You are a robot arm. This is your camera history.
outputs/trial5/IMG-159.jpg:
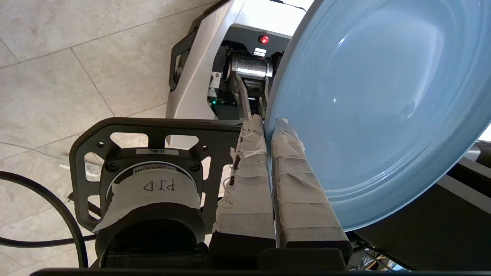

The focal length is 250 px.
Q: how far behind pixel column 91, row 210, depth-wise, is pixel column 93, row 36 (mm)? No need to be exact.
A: about 612 millimeters
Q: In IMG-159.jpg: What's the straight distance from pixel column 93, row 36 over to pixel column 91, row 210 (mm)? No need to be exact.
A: about 853 millimeters
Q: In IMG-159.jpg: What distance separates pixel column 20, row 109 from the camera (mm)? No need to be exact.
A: about 963 millimeters
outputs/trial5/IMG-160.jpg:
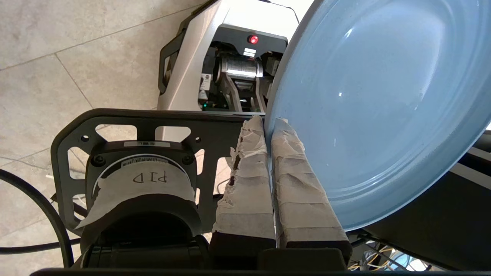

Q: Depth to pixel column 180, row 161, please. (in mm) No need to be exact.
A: about 245 millimeters
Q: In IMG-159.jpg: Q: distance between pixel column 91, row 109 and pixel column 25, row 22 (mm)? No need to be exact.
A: about 347 millimeters
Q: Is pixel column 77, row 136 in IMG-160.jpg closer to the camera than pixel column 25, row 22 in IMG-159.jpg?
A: yes
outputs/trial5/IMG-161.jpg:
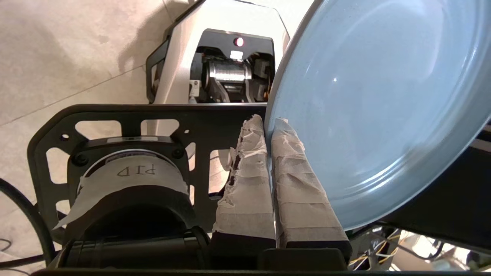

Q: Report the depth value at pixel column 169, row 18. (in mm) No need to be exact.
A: about 961 millimeters
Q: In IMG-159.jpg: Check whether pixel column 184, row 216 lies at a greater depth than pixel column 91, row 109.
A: no
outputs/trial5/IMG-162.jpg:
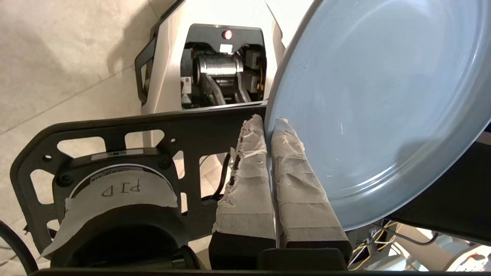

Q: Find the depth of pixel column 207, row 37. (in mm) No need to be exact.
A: about 868 millimeters
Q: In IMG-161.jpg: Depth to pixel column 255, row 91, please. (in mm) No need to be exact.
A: about 1018 millimeters
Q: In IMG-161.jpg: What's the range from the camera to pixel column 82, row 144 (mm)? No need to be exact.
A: about 229 millimeters
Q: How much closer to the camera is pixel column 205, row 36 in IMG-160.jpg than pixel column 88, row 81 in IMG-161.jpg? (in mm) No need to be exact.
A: 163 millimeters
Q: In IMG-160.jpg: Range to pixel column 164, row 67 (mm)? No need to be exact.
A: about 855 millimeters
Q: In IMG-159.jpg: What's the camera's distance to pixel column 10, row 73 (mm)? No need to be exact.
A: about 890 millimeters
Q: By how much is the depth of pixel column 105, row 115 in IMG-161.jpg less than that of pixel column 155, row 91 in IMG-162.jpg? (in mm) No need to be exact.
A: 643 millimeters
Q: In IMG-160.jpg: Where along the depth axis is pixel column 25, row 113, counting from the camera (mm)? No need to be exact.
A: about 933 millimeters
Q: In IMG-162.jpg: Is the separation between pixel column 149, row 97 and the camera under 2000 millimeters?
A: yes
